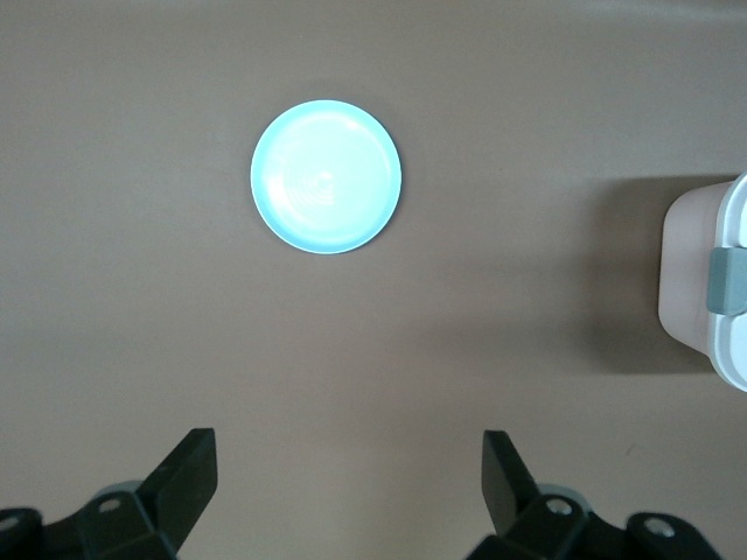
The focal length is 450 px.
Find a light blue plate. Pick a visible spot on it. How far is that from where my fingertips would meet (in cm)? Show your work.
Where the fingertips would meet: pixel (348, 455), depth ≈ 16.4 cm
Light blue plate: pixel (325, 162), depth ≈ 56.6 cm
Ahead = object depth - fingertip depth = 56.6 - 16.4 = 40.2 cm
Right of the fingertips ≈ -5.5 cm
Down from the fingertips ≈ -21.5 cm
Total distance = sqrt(ahead^2 + right^2 + down^2) = sqrt(40.2^2 + (-5.5)^2 + (-21.5)^2) = 45.9 cm
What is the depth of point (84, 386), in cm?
61.7
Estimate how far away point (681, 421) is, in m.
0.610
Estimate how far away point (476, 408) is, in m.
0.612
